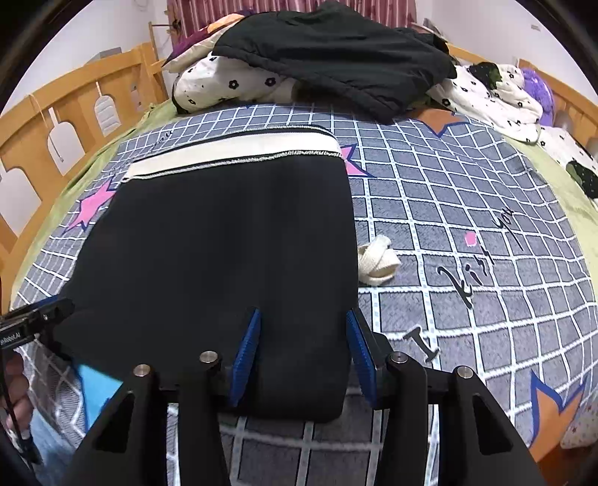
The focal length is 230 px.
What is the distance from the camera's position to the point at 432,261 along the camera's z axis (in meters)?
0.18

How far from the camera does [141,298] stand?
148 mm

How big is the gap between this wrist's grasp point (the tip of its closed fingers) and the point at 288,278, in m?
0.03

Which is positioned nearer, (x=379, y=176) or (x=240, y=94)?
(x=379, y=176)

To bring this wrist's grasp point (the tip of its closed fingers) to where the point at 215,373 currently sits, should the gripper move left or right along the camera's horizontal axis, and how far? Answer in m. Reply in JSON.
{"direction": "left", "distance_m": 0.032}

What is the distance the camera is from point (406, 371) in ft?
0.22

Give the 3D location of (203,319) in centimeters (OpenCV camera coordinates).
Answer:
(-6.5, 4.2, 13.7)

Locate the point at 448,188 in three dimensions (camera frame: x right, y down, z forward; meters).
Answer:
(0.189, -0.086, 0.248)

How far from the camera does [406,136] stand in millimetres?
337

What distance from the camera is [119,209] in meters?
0.21

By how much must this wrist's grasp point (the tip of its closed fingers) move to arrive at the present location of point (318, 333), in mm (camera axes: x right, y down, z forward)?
(7, 7, -7)

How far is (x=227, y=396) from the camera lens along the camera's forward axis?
62mm

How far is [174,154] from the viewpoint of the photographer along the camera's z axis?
0.743 ft

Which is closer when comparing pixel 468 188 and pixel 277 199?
pixel 277 199

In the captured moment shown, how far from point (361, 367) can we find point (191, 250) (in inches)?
5.65

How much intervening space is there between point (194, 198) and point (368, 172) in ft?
0.67

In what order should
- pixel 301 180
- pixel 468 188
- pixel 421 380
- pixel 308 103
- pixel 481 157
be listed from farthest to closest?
1. pixel 308 103
2. pixel 481 157
3. pixel 468 188
4. pixel 301 180
5. pixel 421 380

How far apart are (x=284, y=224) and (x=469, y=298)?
0.16m

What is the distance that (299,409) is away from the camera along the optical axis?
4.21 inches

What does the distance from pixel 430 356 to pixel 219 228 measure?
180 mm

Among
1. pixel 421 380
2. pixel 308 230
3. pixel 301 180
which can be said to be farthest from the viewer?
pixel 301 180

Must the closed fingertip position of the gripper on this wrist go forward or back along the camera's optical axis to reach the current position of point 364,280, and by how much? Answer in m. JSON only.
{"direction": "forward", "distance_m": 0.042}

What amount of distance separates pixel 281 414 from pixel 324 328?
58mm

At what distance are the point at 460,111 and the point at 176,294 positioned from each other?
2.450 feet

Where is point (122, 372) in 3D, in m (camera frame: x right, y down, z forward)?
(-0.138, 0.089, 0.118)

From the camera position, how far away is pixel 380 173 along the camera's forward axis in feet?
0.88

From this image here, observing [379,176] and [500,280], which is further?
[379,176]
